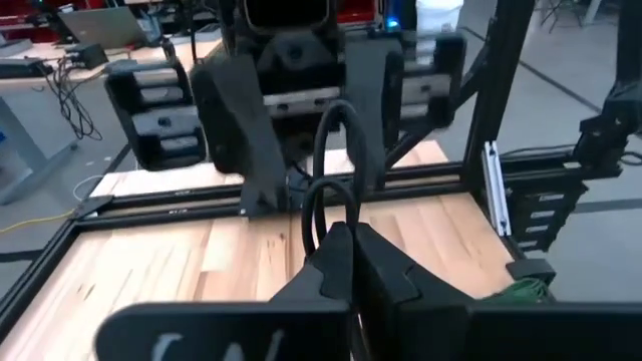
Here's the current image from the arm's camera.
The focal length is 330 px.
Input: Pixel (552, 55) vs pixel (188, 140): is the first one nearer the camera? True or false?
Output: false
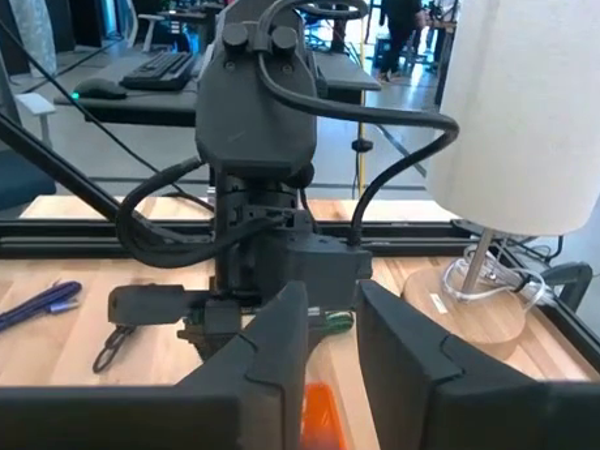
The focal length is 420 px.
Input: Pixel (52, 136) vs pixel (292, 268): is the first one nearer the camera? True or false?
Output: false
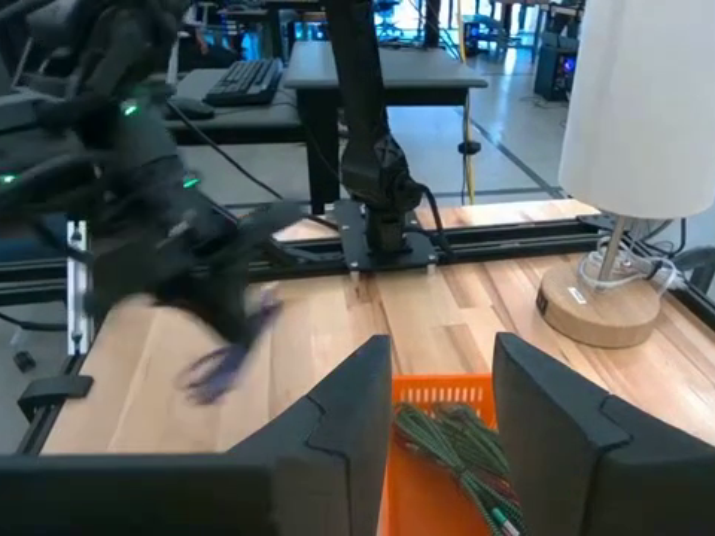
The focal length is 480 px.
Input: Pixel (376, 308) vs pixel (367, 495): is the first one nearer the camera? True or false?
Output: false
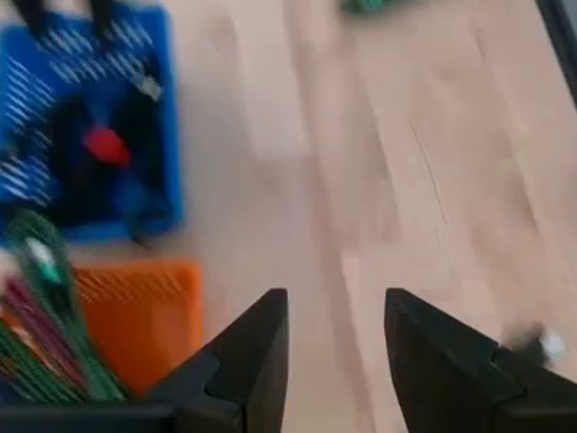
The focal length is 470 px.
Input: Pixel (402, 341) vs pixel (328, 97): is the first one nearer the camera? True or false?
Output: true
